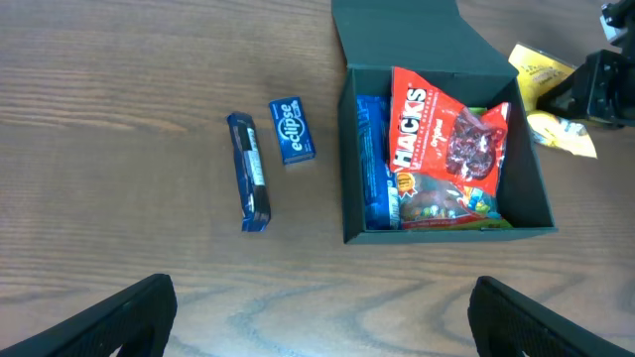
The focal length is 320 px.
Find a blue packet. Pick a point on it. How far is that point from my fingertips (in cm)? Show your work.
Where the fingertips would meet: pixel (316, 292), depth ≈ 9.5 cm
Blue packet: pixel (250, 177), depth ≈ 34.7 cm
Ahead = object depth - fingertip depth = 34.7 - 9.5 = 25.2 cm
Right of the fingertips ≈ -7.4 cm
Down from the fingertips ≈ -3.6 cm
Distance = √(ahead² + right² + down²) = √(25.2² + (-7.4)² + (-3.6)²) = 26.5 cm
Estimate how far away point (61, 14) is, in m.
0.423
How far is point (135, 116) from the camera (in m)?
0.388
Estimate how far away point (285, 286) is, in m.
0.345
